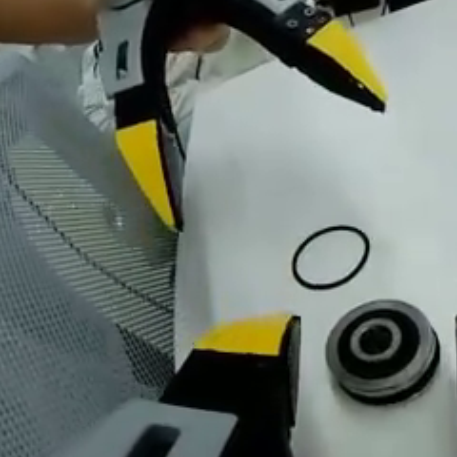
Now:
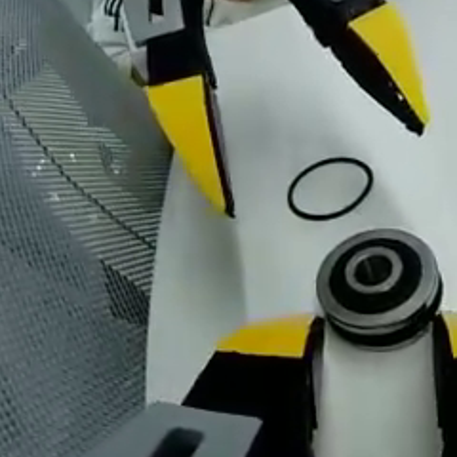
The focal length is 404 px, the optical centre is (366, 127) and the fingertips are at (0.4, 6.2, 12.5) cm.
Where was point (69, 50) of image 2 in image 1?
[66, 129]
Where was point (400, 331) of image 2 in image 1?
[404, 391]
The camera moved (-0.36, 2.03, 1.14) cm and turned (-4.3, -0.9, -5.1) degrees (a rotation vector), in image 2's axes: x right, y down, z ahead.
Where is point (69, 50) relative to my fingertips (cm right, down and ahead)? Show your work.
Match in image 1: (66, 129)
Lens distortion: too large to triangulate
Estimated depth ~ 22.3 cm
Right of the camera ~ -20.8 cm
Down from the camera ~ -5.4 cm
Offset = (right, down, depth) - fingertips = (-20.8, -5.4, 22.3) - (0.4, 6.2, 12.5) = (-21.2, -11.6, 9.8) cm
Between the fingers? no
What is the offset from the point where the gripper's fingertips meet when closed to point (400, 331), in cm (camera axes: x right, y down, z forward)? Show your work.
Match in image 1: (404, 391)
Lens distortion: too large to triangulate
Estimated depth ~ 11.4 cm
Right of the camera ~ 1.1 cm
Down from the camera ~ 6.4 cm
Offset = (right, down, depth) - fingertips = (1.1, 6.4, 11.4) - (0.4, 6.2, 12.5) = (0.7, 0.2, -1.1) cm
Between the fingers? yes
